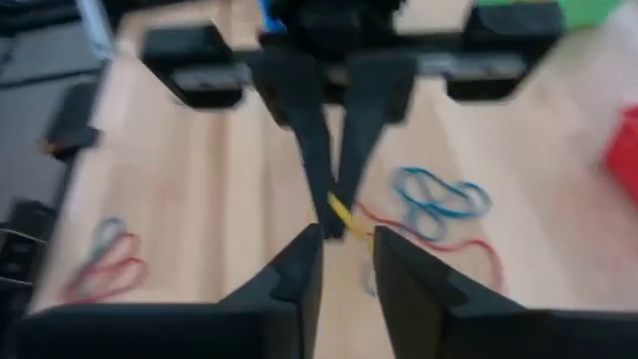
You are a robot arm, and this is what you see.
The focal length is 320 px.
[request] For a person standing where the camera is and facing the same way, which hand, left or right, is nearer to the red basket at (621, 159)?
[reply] Right.
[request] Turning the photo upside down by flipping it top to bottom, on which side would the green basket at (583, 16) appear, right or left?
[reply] Right.
